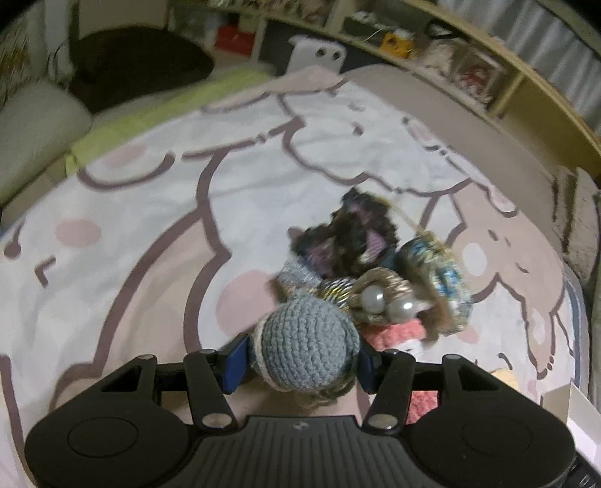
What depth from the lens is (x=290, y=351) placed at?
119mm

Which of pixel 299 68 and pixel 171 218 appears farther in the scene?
pixel 299 68

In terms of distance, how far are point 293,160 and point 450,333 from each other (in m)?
0.25

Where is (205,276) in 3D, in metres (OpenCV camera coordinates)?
(-0.073, 0.002, 0.206)

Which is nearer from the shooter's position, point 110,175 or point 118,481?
point 118,481

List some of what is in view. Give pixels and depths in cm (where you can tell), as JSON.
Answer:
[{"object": "white pillow", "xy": [33, 127]}, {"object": "dark cushion", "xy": [138, 63], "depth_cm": 58.5}, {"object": "cartoon-print blanket", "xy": [150, 210], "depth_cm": 21.2}, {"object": "grey-blue crocheted ball", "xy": [306, 339], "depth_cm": 12.0}, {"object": "pearl ornament", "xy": [382, 302], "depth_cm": 16.9}]

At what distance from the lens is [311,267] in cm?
23.2

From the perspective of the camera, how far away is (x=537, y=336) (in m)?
0.30

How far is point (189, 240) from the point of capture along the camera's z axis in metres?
0.21

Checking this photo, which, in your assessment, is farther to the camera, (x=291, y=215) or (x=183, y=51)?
(x=183, y=51)

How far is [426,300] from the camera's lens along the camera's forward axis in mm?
203

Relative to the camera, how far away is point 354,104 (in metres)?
0.43

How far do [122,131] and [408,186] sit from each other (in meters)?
0.56

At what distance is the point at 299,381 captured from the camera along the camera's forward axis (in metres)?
0.12

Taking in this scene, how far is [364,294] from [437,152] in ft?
1.37

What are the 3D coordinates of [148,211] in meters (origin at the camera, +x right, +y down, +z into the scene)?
(-0.130, -0.054, 0.210)

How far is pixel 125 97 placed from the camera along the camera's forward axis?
629mm

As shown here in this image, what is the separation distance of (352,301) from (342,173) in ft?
0.66
